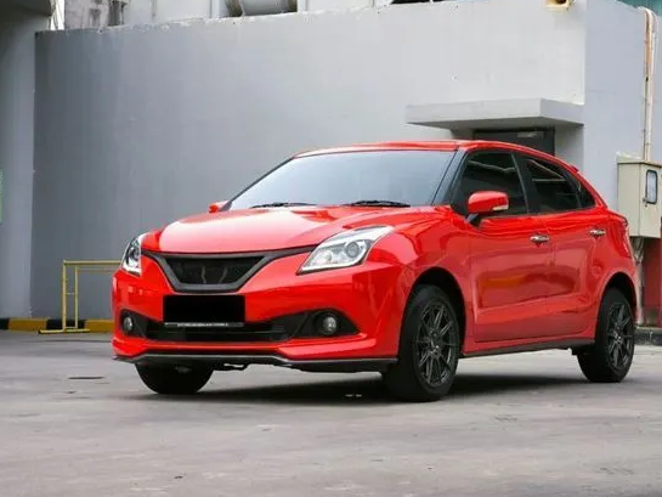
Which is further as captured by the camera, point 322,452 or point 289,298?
point 289,298

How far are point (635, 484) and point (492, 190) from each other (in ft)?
15.7

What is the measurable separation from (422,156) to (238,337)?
199 cm

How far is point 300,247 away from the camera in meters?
9.29

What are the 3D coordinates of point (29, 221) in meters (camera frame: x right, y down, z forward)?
(-4.43, -0.39, 24.78)

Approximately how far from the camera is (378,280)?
923cm

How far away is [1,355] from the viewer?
15417 mm

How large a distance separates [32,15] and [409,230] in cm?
1648

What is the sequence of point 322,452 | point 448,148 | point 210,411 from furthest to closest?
1. point 448,148
2. point 210,411
3. point 322,452

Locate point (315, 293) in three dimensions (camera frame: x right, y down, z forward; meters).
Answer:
(-0.09, 0.25, 9.19)

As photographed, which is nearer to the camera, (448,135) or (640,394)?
(640,394)

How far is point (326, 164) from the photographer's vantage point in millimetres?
10855

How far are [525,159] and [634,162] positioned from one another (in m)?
11.5

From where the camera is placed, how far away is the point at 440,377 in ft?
31.7

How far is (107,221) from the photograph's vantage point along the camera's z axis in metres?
24.3

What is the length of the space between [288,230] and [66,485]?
365 centimetres

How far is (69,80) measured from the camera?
977 inches

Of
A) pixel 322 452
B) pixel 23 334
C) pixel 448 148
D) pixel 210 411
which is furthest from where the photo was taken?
pixel 23 334

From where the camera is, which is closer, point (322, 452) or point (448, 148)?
point (322, 452)

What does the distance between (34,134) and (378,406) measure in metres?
16.5

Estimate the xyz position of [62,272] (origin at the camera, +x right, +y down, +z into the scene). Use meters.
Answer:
(-3.84, 0.35, 24.12)

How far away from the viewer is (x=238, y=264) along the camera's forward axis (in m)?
9.35

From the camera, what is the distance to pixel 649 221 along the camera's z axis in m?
22.5
